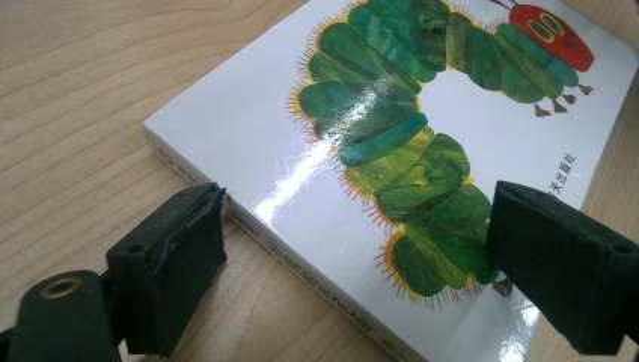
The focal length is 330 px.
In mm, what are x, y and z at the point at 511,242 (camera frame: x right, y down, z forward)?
(49, 16, 83)

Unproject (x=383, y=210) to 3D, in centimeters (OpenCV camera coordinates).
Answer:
(1.9, 0.9, 9.4)

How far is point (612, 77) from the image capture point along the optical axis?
167 mm

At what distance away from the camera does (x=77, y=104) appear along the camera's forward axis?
0.382ft

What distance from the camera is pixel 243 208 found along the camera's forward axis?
8.7 centimetres

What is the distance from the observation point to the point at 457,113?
0.401 feet

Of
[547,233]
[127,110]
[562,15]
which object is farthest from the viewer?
[562,15]

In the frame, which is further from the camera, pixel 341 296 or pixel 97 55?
pixel 97 55

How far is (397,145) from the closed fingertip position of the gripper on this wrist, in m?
0.024

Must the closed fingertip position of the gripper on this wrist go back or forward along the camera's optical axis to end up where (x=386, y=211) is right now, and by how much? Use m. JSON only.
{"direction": "back", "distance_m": 0.019}

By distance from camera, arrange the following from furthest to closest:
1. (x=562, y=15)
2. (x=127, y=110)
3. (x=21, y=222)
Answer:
(x=562, y=15), (x=127, y=110), (x=21, y=222)

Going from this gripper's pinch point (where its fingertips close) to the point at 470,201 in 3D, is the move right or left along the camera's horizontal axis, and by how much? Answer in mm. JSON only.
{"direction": "right", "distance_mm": 37}

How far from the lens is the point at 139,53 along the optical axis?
0.445ft

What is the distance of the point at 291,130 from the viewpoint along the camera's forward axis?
0.327 feet

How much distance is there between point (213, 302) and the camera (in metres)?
0.095

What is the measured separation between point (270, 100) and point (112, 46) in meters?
0.082

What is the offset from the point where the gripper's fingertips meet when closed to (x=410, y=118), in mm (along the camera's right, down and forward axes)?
(21, -28, 1)

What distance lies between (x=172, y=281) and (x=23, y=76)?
11.1 cm

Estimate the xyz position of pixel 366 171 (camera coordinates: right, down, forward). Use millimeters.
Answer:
(15, -3, 99)

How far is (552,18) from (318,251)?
196mm

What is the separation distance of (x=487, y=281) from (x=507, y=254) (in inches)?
0.42

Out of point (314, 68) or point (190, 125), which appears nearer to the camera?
point (190, 125)

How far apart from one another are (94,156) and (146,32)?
0.219ft

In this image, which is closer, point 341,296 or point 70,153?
point 341,296

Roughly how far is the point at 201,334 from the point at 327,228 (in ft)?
0.150

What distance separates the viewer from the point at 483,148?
0.115 meters

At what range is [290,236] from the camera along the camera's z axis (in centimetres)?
8.5
